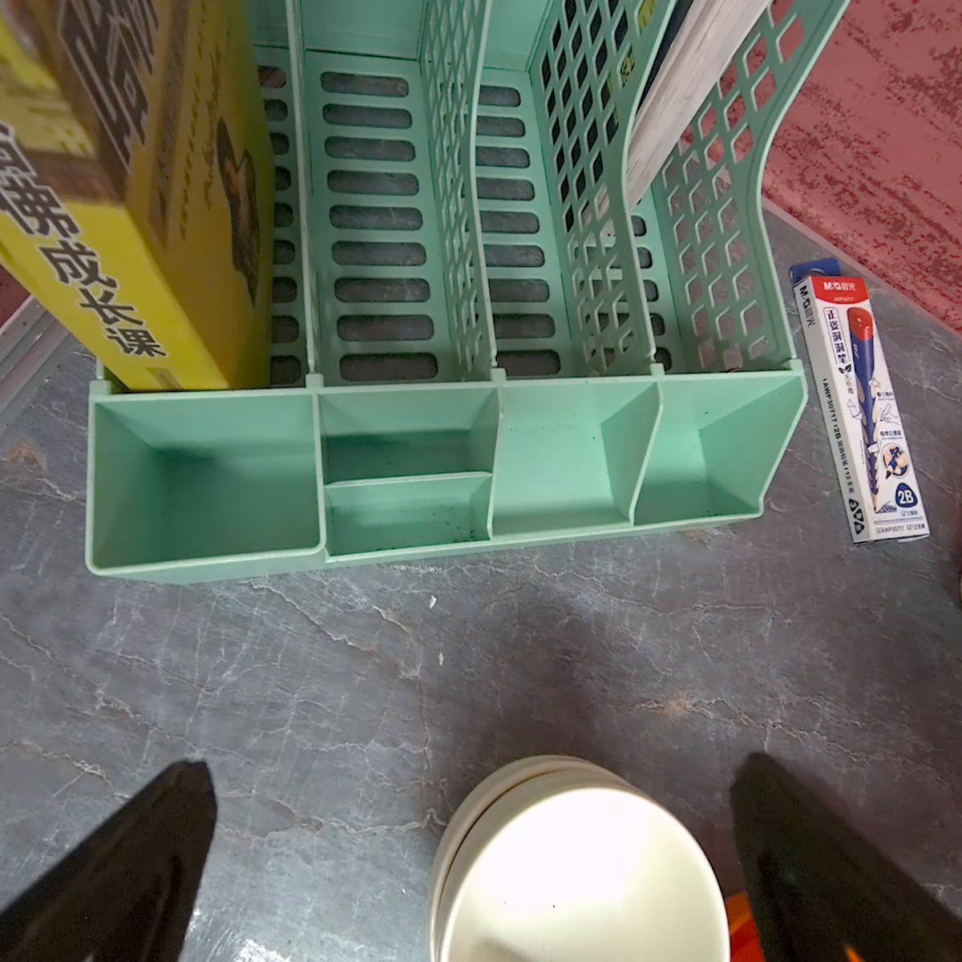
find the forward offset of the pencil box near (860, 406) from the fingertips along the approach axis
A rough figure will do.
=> 0.29 metres more.
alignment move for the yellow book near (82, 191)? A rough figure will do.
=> Just 0.09 metres left and 0.09 metres up.
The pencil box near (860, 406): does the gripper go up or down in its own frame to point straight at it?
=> It's down in the gripper's frame.
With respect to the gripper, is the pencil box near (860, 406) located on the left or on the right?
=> right
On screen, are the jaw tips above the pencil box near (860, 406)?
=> No.
